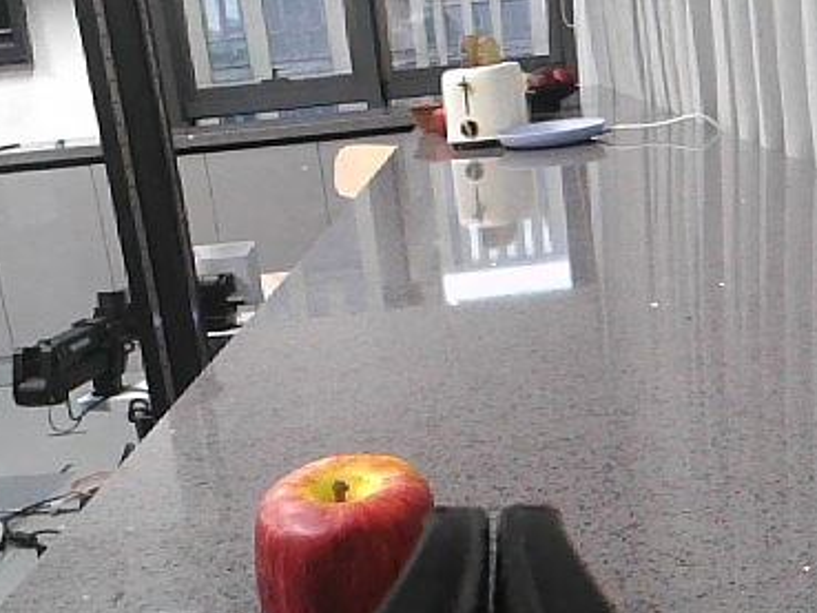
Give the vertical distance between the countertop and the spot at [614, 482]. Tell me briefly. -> It's 0.0 cm up.
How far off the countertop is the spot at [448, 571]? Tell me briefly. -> It's 15.9 cm up.
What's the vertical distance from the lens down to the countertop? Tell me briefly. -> It's 20.7 cm up.
